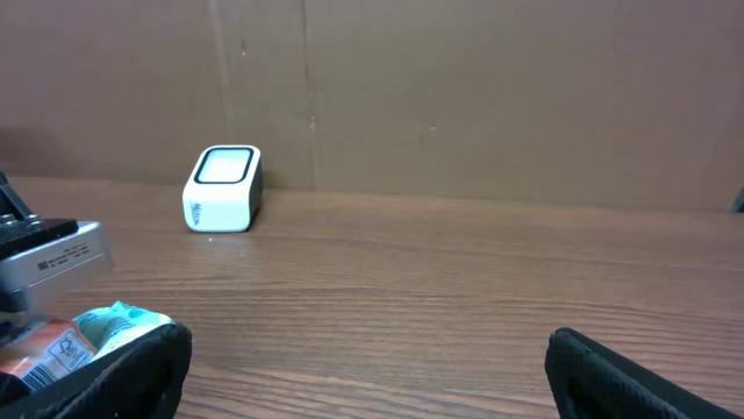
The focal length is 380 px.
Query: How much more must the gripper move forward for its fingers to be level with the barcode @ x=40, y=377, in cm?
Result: 4.0
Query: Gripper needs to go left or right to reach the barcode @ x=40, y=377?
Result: left
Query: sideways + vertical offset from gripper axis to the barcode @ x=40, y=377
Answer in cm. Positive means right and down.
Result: [-13.8, 5.9]
